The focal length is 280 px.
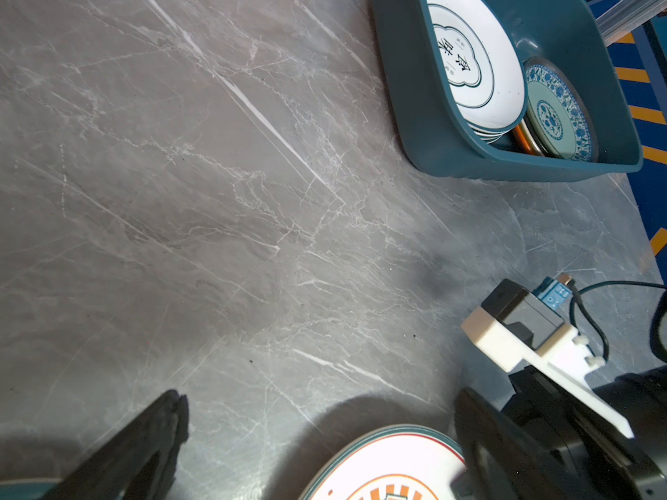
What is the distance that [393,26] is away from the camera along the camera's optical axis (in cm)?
25.0

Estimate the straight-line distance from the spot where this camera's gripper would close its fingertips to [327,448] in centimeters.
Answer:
11.9

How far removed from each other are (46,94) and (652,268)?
78.2 centimetres

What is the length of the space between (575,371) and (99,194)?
30.4 cm

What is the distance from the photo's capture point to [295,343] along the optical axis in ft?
0.63

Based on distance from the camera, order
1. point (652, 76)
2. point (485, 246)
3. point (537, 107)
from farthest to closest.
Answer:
point (652, 76) > point (537, 107) > point (485, 246)

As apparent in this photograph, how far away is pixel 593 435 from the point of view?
6.88 inches

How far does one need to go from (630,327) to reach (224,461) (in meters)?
0.54

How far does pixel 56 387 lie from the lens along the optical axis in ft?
0.43

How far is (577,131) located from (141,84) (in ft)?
1.69

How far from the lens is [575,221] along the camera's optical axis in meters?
0.41

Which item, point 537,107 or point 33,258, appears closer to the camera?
point 33,258

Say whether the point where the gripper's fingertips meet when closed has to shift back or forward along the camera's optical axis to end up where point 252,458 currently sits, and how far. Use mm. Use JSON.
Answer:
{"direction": "forward", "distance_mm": 72}

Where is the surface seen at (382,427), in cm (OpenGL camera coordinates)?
(3.5, -12.1, -21.0)

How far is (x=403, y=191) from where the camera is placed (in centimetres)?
26.7

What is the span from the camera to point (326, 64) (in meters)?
0.25

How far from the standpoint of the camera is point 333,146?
0.24m

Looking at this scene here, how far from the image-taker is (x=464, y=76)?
0.30m

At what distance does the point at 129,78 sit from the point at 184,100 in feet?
0.11

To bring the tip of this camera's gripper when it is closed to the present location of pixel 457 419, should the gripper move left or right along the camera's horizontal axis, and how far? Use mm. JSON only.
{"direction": "right", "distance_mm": 48}

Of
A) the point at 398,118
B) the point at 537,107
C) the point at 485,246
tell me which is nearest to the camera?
the point at 398,118

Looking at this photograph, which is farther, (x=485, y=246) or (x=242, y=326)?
(x=485, y=246)

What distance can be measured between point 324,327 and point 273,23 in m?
0.24

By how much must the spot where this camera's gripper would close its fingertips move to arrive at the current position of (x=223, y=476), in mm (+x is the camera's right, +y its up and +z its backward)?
(-57, -71, -63)

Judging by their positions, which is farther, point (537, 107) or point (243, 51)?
point (537, 107)

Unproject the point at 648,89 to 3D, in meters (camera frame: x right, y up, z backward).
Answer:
(0.601, 0.288, -0.562)

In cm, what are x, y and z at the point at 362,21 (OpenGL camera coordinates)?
(2.9, 22.3, -28.9)
